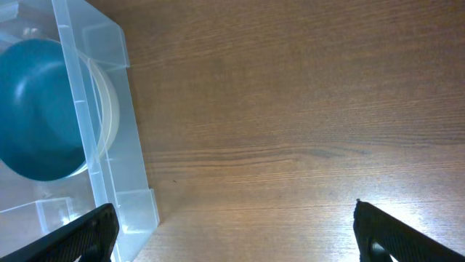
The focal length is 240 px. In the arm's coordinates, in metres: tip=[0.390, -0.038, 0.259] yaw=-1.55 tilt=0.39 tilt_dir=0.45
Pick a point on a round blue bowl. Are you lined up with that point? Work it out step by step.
Round blue bowl: at (41, 144)
Going straight down, the gripper lands at: (261, 140)
Offset right in the image ≈ -0.363 m
Offset up in the image ≈ -0.011 m
Image right, in the arm's axes = (cos(yaw), sin(yaw)) = (cos(-1.55), sin(-1.55)) = (0.021, -1.000)
Image up, in the arm's axes = (-sin(yaw), cos(yaw)) = (1.000, 0.021)
Move = offset right × image right + offset up × image up = -0.363 × (0.021, -1.000) + (-0.011) × (1.000, 0.021) = (-0.019, 0.363) m
New position = tip + move = (0.390, -0.038) + (-0.019, 0.363) = (0.371, 0.325) m
Length of the move = √((-0.019)² + 0.363²) = 0.363 m
Lined up (within 0.02 m)? 0.363 ≥ 0.02, so no
